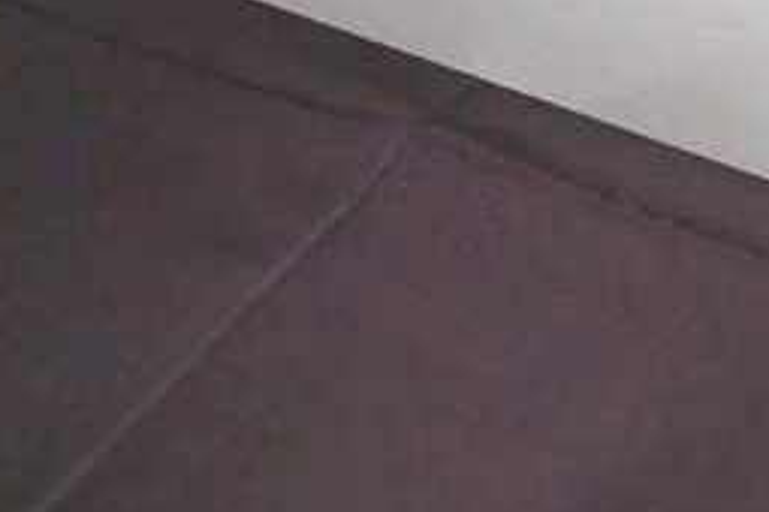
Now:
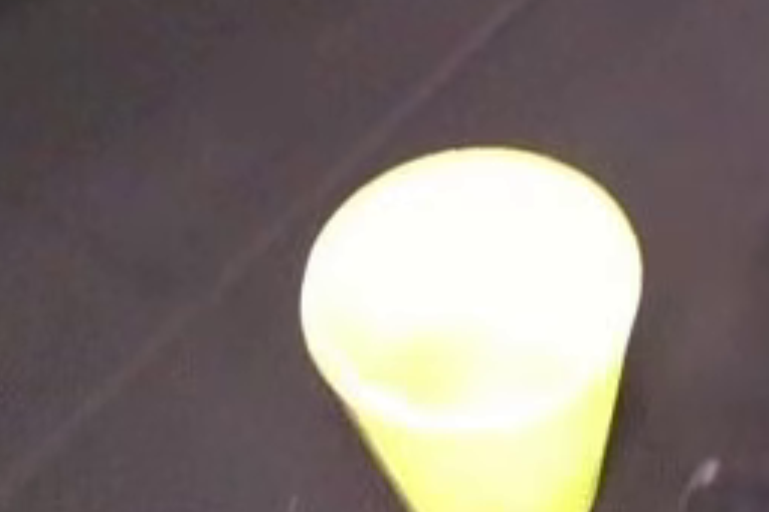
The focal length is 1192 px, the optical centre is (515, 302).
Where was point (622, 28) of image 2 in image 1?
[243, 458]
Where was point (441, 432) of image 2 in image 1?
out of view
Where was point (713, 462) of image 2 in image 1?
out of view
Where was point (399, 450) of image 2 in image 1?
out of view
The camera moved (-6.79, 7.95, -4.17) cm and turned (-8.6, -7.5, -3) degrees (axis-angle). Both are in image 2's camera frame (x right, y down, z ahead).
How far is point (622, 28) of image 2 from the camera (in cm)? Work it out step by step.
In image 1: (243, 458)
Lens distortion: small
Without the rotation = (243, 458) rotated by (8.6, 7.5, 3) degrees = (402, 267)
Shift in y = 267 − 28 = 239 px
Pixels from centre = 267 − 302 = -35 px
Depth = (focal length × move down − pixels from centre × move ahead) / shift = (1192 × 7.95 − (-35) × (-4.17)) / 239 = (9476.4 − 145.95) / 239 = 9330.45 / 239 = 39.0 cm
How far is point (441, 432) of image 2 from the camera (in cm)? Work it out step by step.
In image 1: out of view, so can't triangulate
Depth ≈ 20.7 cm
